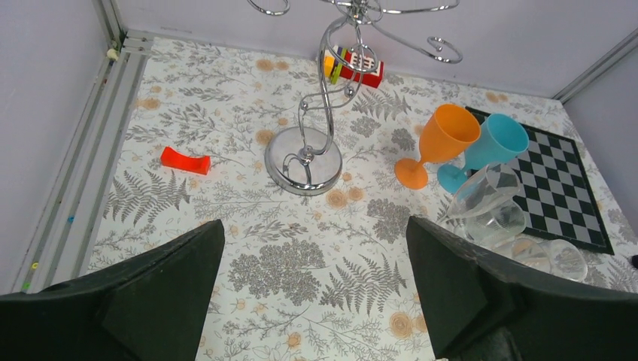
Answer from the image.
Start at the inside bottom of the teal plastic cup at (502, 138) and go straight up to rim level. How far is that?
159 millimeters
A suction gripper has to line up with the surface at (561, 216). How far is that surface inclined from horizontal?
1°
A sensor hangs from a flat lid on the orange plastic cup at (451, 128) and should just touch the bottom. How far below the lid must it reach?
164 millimeters
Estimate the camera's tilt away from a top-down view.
33°
